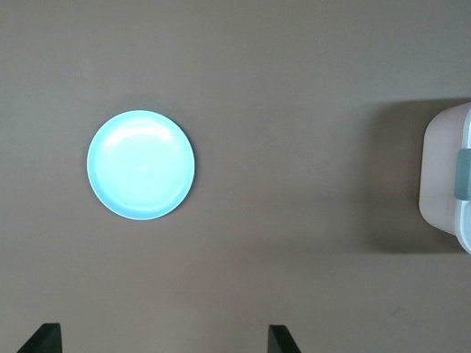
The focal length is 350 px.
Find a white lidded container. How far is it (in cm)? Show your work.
Location: (447, 176)
Edges: (445, 110), (445, 232)
Span in the image = 232 - 110 = 122 px
Real span ≈ 18.3 cm
Depth = focal length × real span / span in the image = 350 × 18.3 / 122 = 52.5 cm
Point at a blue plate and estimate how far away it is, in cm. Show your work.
Location: (140, 164)
Edges: (141, 110), (141, 219)
Span in the image = 219 - 110 = 109 px
Real span ≈ 18.6 cm
Depth = focal length × real span / span in the image = 350 × 18.6 / 109 = 59.7 cm
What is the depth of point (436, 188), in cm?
52.4
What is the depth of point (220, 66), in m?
0.578
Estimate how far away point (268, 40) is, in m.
0.566
